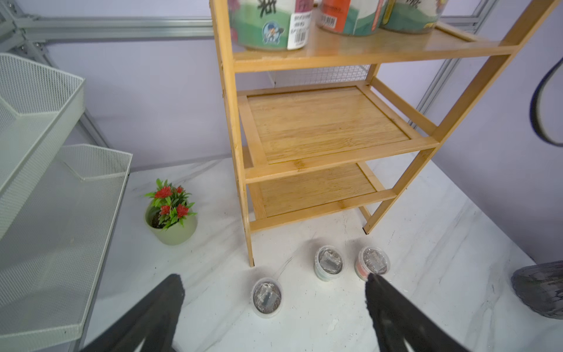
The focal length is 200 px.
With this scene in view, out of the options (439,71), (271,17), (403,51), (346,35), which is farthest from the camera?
(439,71)

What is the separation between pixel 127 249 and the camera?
20.21 inches

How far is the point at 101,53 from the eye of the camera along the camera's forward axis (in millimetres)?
464

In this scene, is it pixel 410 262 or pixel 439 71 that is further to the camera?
pixel 439 71

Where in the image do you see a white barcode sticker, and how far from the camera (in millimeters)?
(300,30), 174 millimeters

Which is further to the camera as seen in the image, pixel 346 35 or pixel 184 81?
pixel 184 81

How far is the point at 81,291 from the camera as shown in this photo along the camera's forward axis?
0.341 metres

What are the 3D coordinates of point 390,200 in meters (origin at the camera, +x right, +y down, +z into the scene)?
(0.264, 0.058, 0.461)

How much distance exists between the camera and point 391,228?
0.589m

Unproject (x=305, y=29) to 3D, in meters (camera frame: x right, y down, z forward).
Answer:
(0.026, -0.123, 0.180)

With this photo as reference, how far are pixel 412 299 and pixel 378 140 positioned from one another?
1.279ft

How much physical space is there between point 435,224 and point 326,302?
1.370 ft

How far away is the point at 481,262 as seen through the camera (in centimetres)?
53.8

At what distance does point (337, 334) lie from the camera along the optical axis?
0.424 meters

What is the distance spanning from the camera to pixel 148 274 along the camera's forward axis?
48.0 cm

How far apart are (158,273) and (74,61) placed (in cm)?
50.8

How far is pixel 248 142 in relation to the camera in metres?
0.315

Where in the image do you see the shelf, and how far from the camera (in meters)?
[366,57], 0.190 meters

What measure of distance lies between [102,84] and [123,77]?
2.20 inches
